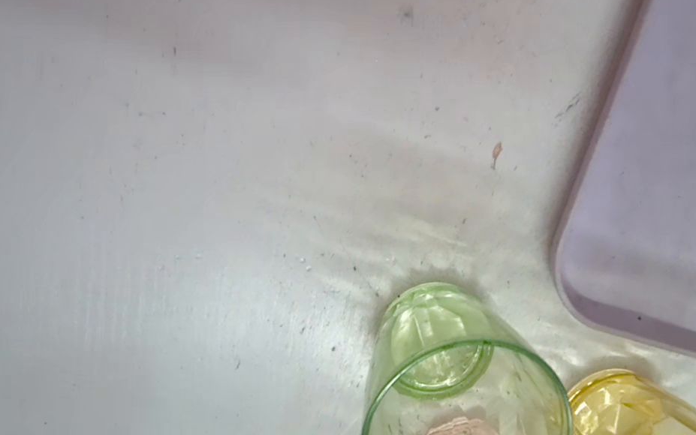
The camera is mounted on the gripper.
Operator: Roughly how far is the spot at pixel (384, 292) from the spot at pixel (679, 19) in the actual scene, in centimetres? Number only.
Robot: 16.4
Operator: Roughly how far is the spot at pixel (570, 277) from the spot at pixel (60, 202) in the actual scene, in centimetres? Number only.
Robot: 21.9
Operator: As seen in the photo, which lies farther from the camera: the spot at pixel (679, 19) or the spot at pixel (195, 391)?
Robot: spot at pixel (195, 391)
Operator: In this picture, how far from the camera is the spot at pixel (164, 292), in centimetres? Number only.
Robot: 22.7
Operator: Check whether the distance from the camera to the spot at pixel (570, 277) is below 30 centimetres. (yes/no)
Robot: yes
Operator: Camera distance of the spot at pixel (293, 237), in centimetres? Number only.
Robot: 22.2
